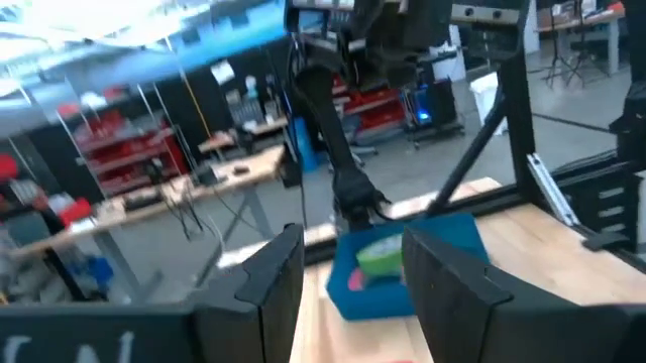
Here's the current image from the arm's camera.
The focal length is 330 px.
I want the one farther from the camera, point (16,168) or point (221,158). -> point (221,158)
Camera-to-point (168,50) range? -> ~4.38 m
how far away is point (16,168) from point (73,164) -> ~2.35 m
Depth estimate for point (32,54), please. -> ~4.12 m
